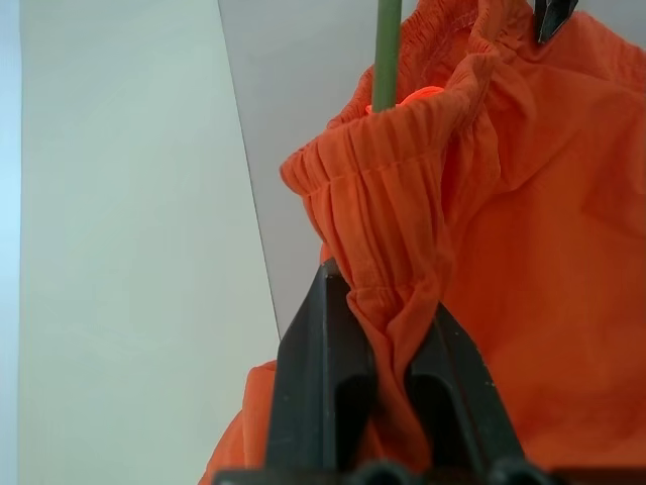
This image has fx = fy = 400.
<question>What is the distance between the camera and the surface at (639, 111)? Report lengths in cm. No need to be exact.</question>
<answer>The surface at (639, 111) sits about 18 cm away.</answer>
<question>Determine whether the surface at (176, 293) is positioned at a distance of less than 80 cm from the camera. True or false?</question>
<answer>true</answer>
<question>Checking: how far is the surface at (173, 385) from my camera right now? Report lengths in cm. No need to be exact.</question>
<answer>Somewhere near 38 cm.</answer>
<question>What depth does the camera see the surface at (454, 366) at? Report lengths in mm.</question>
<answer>62 mm, roughly.</answer>
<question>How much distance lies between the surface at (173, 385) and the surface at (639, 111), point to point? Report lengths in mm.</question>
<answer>Best guess: 399 mm.</answer>
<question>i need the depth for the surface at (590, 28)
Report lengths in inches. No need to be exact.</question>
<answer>Approximately 8 in.</answer>
